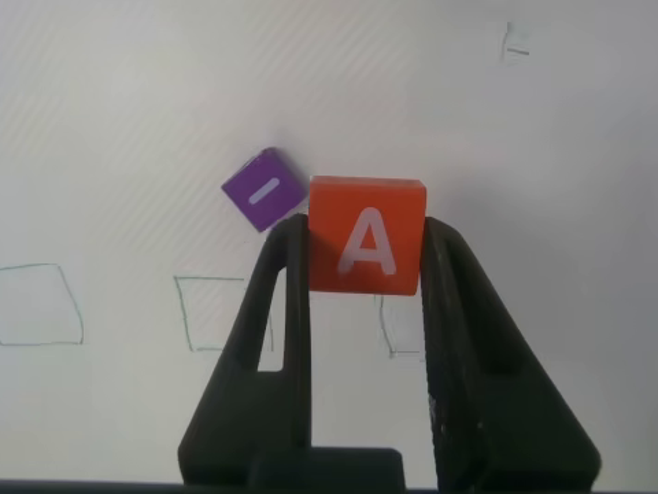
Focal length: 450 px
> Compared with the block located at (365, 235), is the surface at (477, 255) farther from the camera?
yes
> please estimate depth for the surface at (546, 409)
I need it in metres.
0.073
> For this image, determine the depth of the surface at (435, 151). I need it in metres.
0.218
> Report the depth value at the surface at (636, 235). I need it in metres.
0.222
